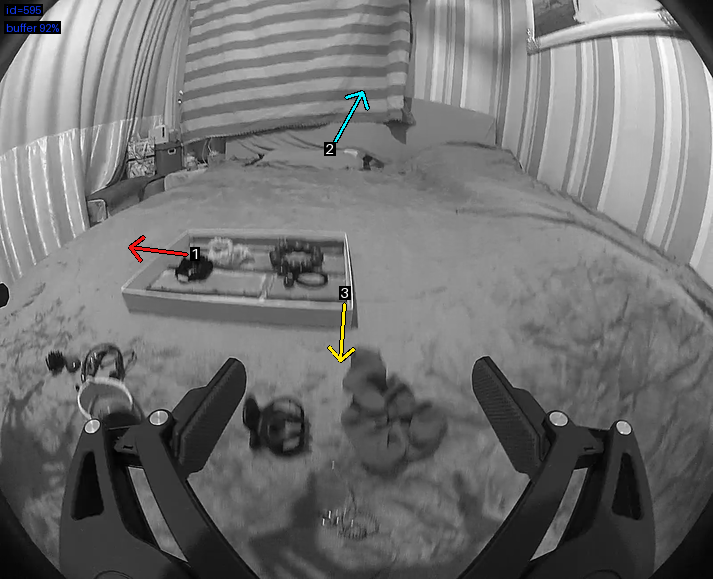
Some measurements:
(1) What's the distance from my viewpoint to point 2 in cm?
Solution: About 152.5 centimetres
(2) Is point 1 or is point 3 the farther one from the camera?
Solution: Point 1
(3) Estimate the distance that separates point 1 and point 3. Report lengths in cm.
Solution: About 56.9 centimetres
